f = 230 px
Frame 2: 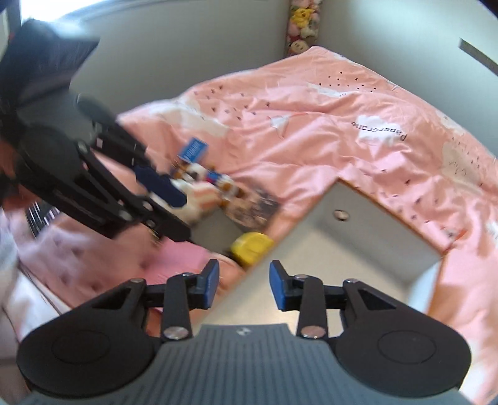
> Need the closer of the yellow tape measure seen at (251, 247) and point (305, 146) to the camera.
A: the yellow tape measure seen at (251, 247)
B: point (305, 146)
A
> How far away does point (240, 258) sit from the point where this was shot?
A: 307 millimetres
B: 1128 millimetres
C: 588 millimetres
A
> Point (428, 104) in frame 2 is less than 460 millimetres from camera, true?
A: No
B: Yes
A
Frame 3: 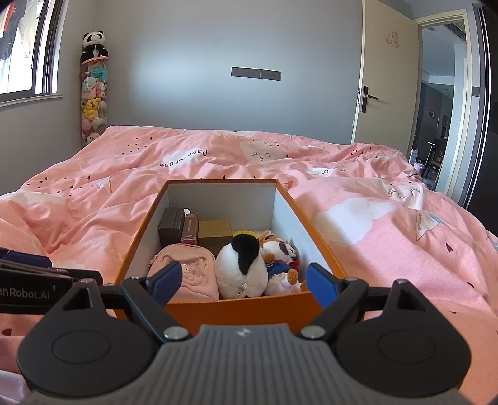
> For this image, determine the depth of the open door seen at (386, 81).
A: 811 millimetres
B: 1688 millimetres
B
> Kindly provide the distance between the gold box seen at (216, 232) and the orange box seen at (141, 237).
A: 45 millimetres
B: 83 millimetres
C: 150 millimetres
C
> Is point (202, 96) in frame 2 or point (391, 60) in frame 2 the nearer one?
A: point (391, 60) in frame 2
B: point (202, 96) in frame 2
B
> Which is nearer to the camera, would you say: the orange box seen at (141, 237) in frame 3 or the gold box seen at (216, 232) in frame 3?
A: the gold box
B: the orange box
B
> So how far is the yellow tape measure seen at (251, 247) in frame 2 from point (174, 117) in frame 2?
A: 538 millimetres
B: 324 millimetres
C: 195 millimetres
B
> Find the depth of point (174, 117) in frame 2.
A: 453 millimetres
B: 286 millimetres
A
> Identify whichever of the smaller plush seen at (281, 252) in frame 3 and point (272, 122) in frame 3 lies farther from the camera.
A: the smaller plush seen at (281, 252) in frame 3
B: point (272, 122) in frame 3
B
